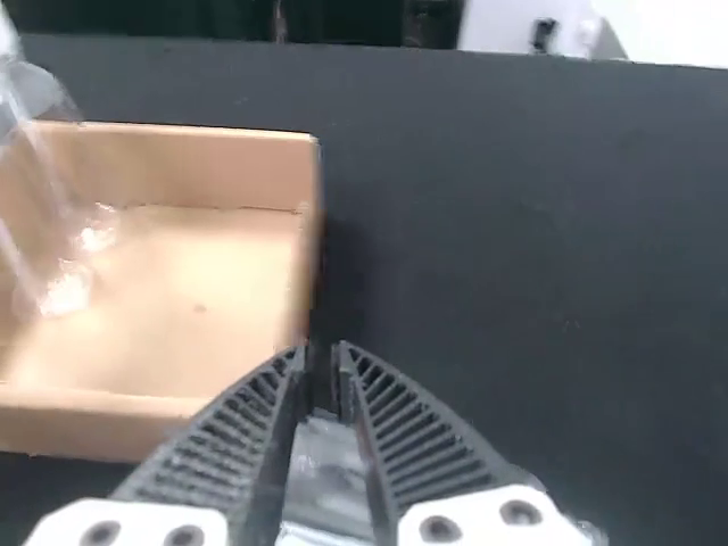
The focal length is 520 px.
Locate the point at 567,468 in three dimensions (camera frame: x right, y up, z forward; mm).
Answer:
(82, -78, 201)

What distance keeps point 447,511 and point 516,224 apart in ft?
0.74

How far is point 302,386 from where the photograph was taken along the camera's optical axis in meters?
0.12

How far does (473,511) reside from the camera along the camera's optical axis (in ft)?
0.25

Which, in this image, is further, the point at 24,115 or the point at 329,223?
the point at 329,223

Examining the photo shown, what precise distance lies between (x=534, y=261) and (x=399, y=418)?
0.18 metres

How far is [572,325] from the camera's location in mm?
240

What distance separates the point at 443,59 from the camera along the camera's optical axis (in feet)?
1.27

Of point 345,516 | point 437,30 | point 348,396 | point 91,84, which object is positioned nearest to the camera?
point 348,396

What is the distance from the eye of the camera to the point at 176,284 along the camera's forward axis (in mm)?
258

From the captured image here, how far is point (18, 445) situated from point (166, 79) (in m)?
0.27

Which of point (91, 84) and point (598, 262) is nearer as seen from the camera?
point (598, 262)

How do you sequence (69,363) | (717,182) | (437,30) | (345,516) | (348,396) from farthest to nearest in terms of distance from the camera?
(437,30), (717,182), (69,363), (345,516), (348,396)

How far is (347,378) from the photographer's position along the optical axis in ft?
0.39

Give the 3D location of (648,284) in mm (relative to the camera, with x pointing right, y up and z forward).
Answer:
(144, -8, 255)

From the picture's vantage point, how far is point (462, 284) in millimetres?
256

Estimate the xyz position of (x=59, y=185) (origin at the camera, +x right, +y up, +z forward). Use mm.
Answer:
(-145, 40, 255)

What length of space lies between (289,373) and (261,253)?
159mm

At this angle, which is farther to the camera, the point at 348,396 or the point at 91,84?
the point at 91,84

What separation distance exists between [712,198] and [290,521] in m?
0.28

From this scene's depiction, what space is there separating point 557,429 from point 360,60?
294mm

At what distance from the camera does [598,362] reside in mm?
229

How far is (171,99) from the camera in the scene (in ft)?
1.18
